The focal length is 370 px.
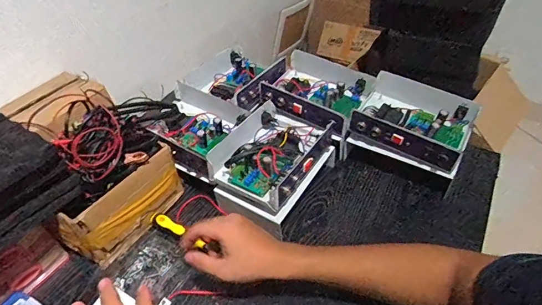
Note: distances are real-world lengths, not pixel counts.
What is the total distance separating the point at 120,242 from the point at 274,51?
1.499 meters

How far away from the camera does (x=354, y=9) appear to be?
1.966 metres

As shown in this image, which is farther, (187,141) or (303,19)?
(303,19)

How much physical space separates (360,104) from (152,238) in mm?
492

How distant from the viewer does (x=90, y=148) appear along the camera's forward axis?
60.7 centimetres

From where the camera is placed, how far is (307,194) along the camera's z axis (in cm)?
71.7

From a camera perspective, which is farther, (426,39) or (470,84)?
(470,84)

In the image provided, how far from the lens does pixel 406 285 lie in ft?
1.528

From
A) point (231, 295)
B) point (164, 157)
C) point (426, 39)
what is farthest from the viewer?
point (426, 39)

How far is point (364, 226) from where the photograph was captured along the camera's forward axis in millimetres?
678

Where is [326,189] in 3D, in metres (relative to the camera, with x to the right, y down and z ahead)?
(0.109, 0.073, 0.723)

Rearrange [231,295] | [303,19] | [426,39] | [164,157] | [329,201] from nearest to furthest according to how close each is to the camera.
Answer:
[231,295] → [164,157] → [329,201] → [426,39] → [303,19]

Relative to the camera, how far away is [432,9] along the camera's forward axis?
35.76 inches

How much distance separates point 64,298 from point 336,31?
171.0 cm

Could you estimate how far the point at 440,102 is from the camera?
0.726 meters

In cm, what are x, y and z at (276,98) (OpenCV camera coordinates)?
(1.2, -11.3, 76.3)

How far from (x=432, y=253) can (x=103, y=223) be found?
0.502m

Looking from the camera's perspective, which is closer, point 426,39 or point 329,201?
point 329,201

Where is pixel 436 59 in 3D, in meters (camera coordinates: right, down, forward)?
(0.489, -0.274, 1.079)

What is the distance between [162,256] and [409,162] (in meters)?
0.476

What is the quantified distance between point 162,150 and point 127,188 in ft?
0.283

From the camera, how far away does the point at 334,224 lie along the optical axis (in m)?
0.680

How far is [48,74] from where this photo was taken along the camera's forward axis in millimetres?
1372
